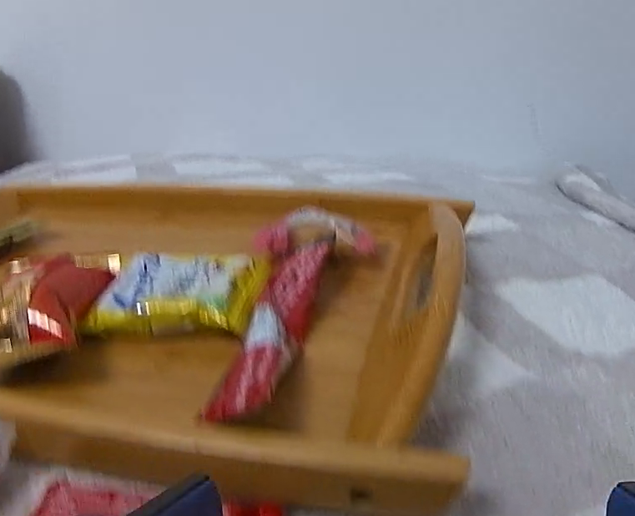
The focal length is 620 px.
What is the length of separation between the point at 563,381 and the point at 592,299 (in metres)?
0.097

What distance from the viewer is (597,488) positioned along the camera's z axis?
0.639 feet

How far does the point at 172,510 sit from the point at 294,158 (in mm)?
624

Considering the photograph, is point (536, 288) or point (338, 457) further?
point (536, 288)

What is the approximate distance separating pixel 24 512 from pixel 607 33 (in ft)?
2.154

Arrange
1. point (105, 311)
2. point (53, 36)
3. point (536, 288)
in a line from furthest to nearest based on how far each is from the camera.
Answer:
point (53, 36) > point (536, 288) > point (105, 311)

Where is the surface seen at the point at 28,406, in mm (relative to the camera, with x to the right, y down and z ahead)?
(-107, 50, 205)

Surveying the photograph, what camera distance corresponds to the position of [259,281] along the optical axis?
0.309m

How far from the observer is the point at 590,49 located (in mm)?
597

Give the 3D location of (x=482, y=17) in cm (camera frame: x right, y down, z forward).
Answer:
(16.7, -26.3, 61.9)

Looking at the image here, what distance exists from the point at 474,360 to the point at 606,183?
1.313ft

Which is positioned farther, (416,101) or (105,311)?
(416,101)

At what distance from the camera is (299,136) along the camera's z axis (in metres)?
0.724

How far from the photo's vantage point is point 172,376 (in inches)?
9.92

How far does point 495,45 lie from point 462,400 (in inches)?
19.55

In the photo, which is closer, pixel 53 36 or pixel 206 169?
pixel 206 169

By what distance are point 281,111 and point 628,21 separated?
0.403 metres

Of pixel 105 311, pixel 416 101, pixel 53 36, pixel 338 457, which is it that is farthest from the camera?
pixel 53 36

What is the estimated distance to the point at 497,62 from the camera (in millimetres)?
633

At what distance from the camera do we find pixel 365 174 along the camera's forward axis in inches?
24.40

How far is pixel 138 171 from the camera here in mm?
624

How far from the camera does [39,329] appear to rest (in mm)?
238

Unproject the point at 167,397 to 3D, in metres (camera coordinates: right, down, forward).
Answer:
(-0.061, 0.054, 0.240)
